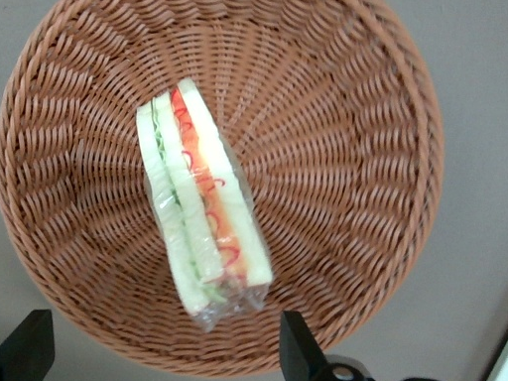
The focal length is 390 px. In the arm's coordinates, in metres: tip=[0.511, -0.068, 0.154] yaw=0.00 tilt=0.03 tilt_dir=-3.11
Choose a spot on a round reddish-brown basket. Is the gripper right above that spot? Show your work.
Round reddish-brown basket: at (311, 74)
Spot straight below the gripper: (175, 288)
Offset right in the image: about 0.090 m
Offset up in the image: about 0.116 m
Image right, in the arm's axes = (cos(yaw), sin(yaw)) = (cos(0.00), sin(0.00)) = (1.000, 0.000)
Image up, in the arm's axes = (-sin(yaw), cos(yaw)) = (0.000, 1.000)
Move = offset right * image right + offset up * image up = 0.090 * (1.000, 0.000) + 0.116 * (0.000, 1.000) = (0.090, 0.116) m
Target = tip + move = (0.511, -0.068) + (0.090, 0.116) = (0.601, 0.048) m
Length of the move = sqrt(0.090^2 + 0.116^2) = 0.147 m
Lined up (within 0.02 m)? 0.147 >= 0.02, so no
